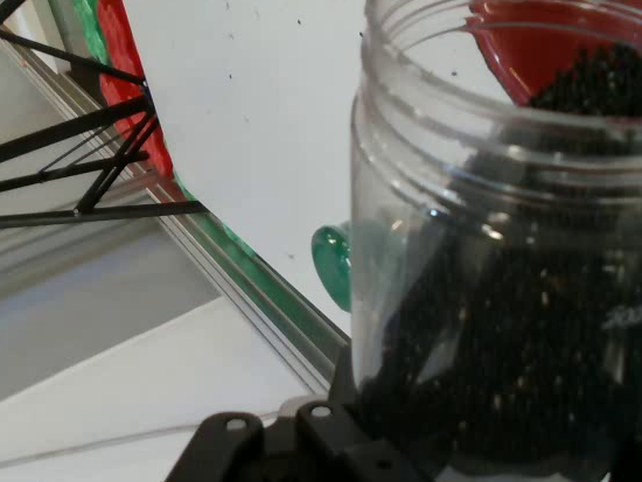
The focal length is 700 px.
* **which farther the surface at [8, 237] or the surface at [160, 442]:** The surface at [8, 237]
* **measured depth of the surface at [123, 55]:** 100 centimetres
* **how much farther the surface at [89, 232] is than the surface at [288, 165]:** 58 centimetres
